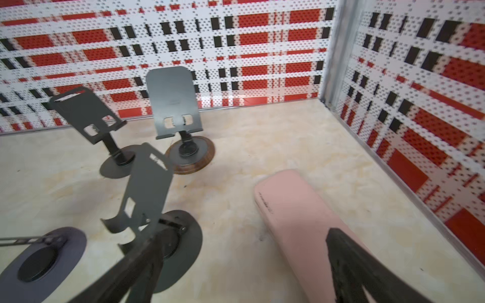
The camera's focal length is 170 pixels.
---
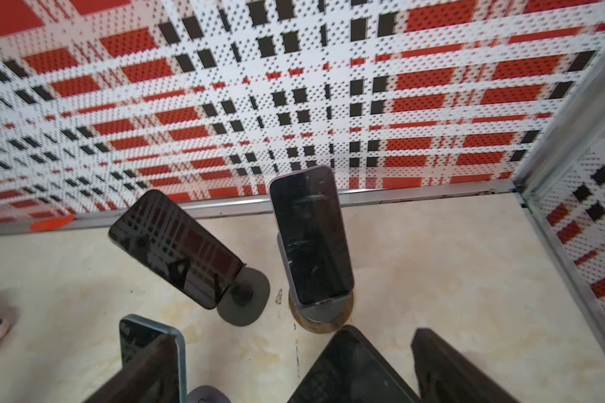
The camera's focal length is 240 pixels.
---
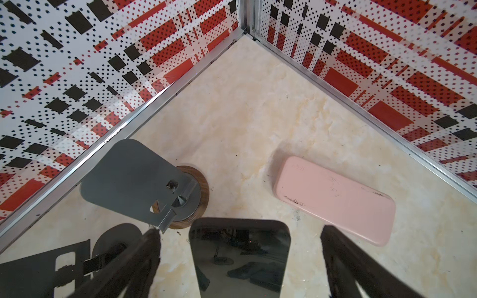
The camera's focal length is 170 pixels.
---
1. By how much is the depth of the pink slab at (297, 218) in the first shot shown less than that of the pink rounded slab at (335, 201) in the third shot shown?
2.0 inches
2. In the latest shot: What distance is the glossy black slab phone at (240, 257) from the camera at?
4.8 inches
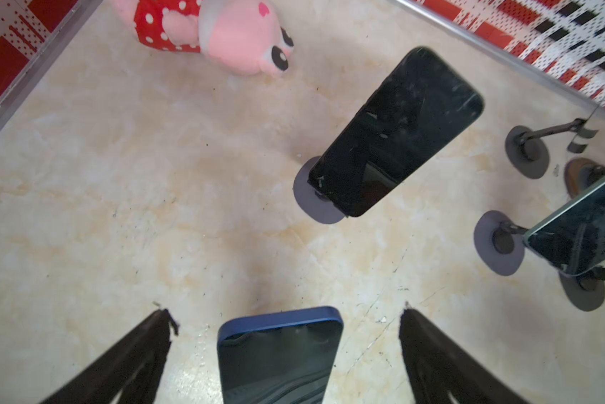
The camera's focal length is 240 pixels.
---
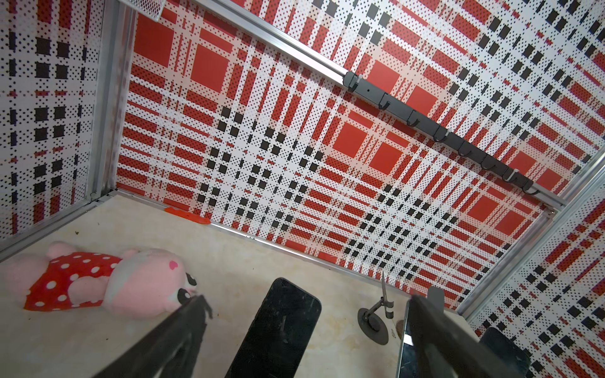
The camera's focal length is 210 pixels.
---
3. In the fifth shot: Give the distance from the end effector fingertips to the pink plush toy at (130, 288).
12.1 inches
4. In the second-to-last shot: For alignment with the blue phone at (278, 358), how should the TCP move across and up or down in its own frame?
left by 0.1 inches, down by 2.3 inches
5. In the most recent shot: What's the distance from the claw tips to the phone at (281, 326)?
8.0 inches
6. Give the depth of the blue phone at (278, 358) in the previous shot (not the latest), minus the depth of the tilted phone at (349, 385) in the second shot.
-1.4 inches
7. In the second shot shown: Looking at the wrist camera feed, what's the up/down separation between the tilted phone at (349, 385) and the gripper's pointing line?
down by 3.8 inches
